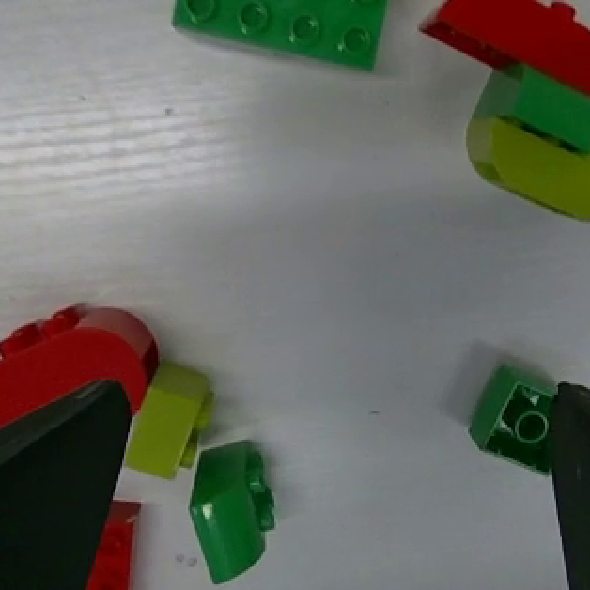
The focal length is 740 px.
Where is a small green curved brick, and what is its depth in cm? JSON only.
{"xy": [232, 508], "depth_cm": 26.1}
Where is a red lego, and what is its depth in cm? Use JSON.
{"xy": [495, 21], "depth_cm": 23.8}
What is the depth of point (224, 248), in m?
0.277
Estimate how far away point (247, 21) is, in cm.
22.4
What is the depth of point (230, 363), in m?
0.288
